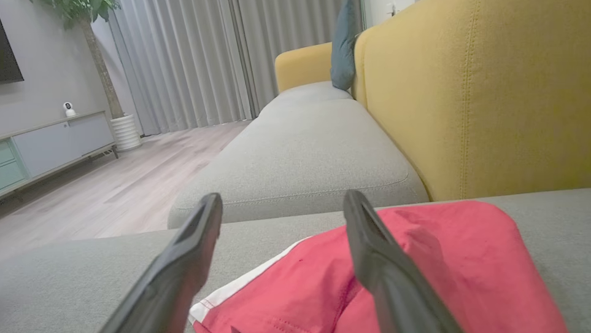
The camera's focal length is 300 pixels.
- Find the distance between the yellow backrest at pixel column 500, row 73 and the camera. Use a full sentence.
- The z-distance from the camera to the yellow backrest at pixel column 500, row 73 is 44.6 cm.
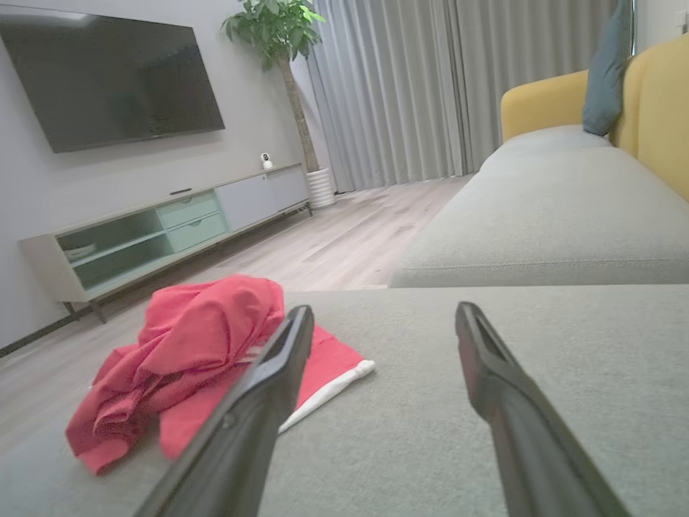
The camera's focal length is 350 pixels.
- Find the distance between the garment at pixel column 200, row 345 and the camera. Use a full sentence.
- The z-distance from the camera to the garment at pixel column 200, row 345 is 30.2 cm.
